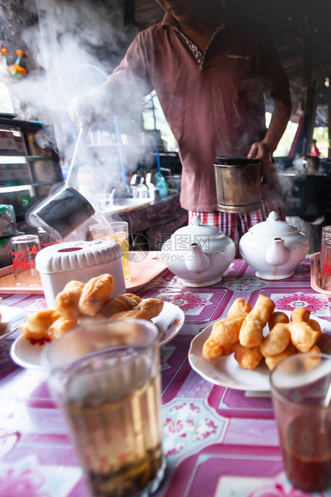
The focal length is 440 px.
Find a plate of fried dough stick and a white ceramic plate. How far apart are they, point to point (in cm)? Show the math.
Plate of fried dough stick: at (86, 314), depth: about 54.2 cm
White ceramic plate: at (36, 348), depth: about 58.3 cm
Offset in the image plane: about 8.9 cm
Depth offset = 58.3 - 54.2 = 4.1 cm
Straight-line distance = sqrt(offset in the image plane^2 + depth offset^2) = sqrt(8.9^2 + 4.1^2) = 9.8 cm
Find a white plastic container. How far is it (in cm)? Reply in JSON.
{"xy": [78, 265], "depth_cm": 68.4}
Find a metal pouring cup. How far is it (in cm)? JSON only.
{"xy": [60, 212], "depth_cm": 80.7}
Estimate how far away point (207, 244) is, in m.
0.803
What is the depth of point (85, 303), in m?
0.538
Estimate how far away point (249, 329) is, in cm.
49.9
